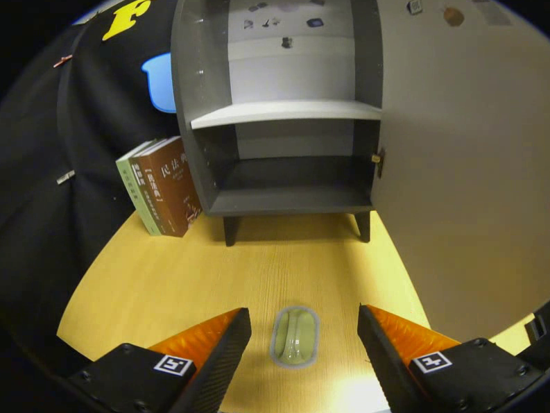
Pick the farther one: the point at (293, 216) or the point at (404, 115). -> the point at (293, 216)
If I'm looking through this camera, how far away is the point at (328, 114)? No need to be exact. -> 0.34 metres
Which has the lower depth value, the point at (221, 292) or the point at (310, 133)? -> the point at (221, 292)
